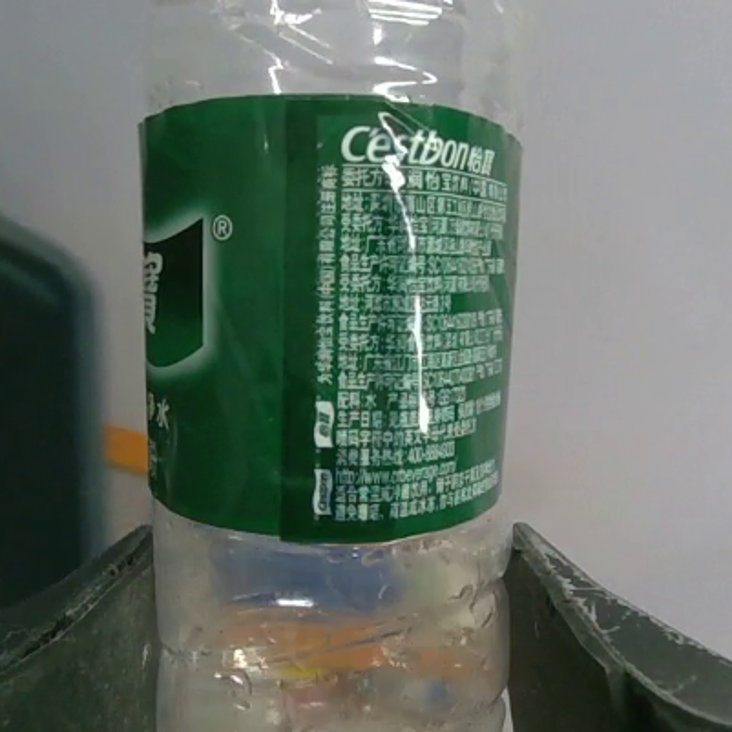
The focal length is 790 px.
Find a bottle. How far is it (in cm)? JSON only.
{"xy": [333, 119], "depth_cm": 9.6}
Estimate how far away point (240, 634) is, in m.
0.111
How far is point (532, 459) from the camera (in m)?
0.642
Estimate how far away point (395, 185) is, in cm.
9.9
